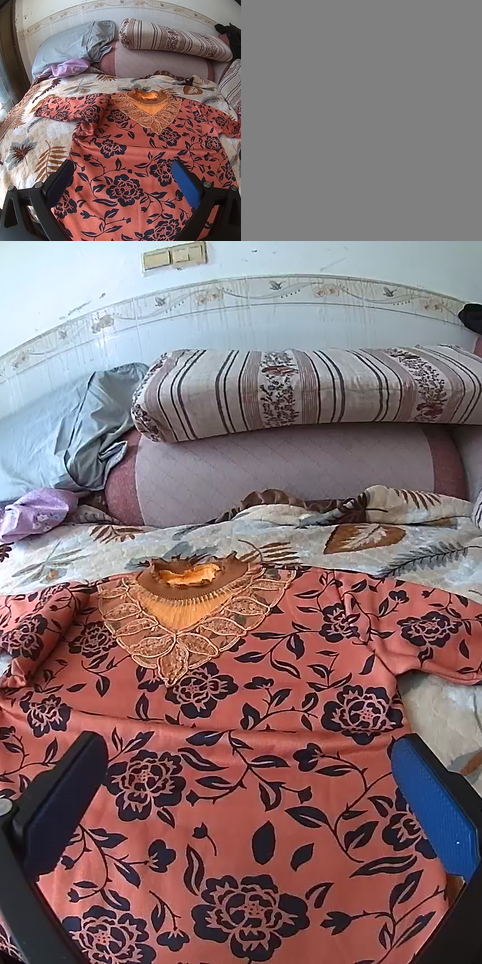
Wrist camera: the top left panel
(1) Which is nearest the camera out of the leaf-print quilt at <30, 141> and point <54, 53>?
Solution: leaf-print quilt at <30, 141>
(2) Which is nearest the camera out of point <80, 212> and the purple cloth at <67, 68>?
Solution: point <80, 212>
(3) Which is nearest the camera out of point <82, 214> and the grey-blue pillow at <71, 42>?
Solution: point <82, 214>
(4) Which is nearest the camera out of point <189, 49> and point <70, 52>?
Solution: point <189, 49>
